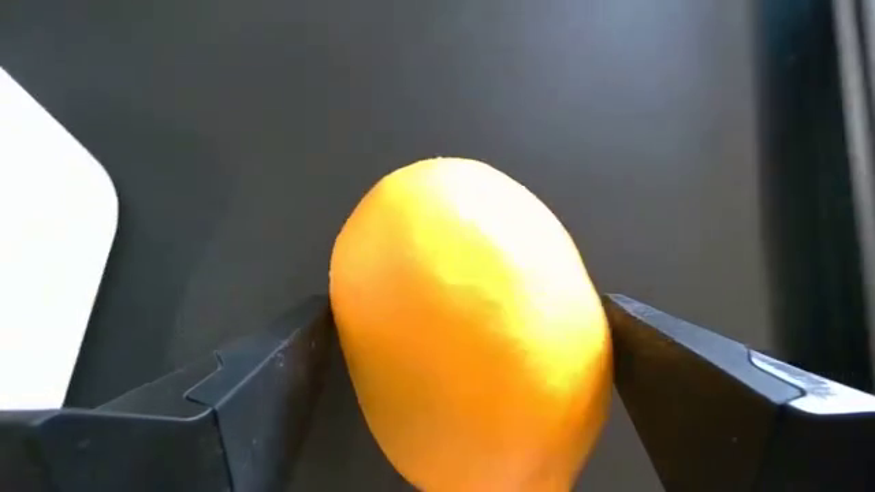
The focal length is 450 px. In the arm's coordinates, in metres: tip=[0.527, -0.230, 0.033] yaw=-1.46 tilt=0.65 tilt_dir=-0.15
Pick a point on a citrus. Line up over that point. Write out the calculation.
Citrus: at (470, 321)
Where the gripper would land: (480, 322)
Gap right in the image ≈ -0.009 m
Gap up in the image ≈ -0.003 m
Image right, in the arm's axes = (cos(yaw), sin(yaw)) = (cos(-1.46), sin(-1.46)) = (0.111, -0.994)
Image up, in the arm's axes = (-sin(yaw), cos(yaw)) = (0.994, 0.111)
Move = gap right · image right + gap up · image up = -0.009 · (0.111, -0.994) + (-0.003) · (0.994, 0.111) = (-0.004, 0.009) m
Target = tip + move = (0.527, -0.230) + (-0.004, 0.009) = (0.523, -0.221) m
Distance to move = √((-0.004)² + 0.009²) = 0.010 m
Lined up before moving (within 0.02 m)? 0.010 < 0.02, so yes
